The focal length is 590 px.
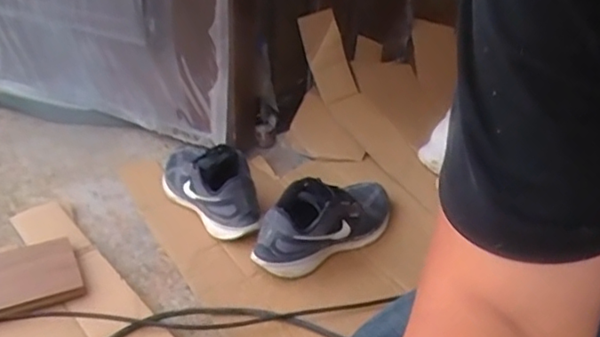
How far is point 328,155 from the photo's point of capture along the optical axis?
49.96 inches

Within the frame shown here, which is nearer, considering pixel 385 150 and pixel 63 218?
pixel 63 218

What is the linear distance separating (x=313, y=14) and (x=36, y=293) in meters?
0.78

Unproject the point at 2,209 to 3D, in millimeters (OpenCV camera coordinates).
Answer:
(-561, 77, 1136)

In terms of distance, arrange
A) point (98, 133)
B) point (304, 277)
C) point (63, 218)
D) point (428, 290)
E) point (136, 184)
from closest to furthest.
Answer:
point (428, 290), point (304, 277), point (63, 218), point (136, 184), point (98, 133)

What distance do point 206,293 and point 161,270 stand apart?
9.9cm

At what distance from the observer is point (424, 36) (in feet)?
4.99

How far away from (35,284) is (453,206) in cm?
76.2

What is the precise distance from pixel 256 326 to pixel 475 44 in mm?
635

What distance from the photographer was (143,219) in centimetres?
110.2

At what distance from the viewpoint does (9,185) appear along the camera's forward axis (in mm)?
1205

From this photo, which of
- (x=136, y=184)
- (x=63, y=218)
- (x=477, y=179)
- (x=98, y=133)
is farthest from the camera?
(x=98, y=133)

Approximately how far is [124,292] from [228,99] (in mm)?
481

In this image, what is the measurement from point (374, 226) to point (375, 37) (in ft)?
1.90

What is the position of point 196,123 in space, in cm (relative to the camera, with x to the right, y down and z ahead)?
(-22.0, -9.6, 126.3)

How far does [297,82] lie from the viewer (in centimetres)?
135.0

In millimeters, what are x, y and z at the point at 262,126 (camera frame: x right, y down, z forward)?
(-86, -96, 1374)

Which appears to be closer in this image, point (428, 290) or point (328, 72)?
point (428, 290)

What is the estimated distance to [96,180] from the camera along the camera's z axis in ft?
4.24

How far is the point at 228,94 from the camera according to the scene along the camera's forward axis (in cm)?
121.1

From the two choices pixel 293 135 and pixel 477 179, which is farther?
pixel 293 135

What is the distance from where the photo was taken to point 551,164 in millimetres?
255

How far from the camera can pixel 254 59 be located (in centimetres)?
128.6
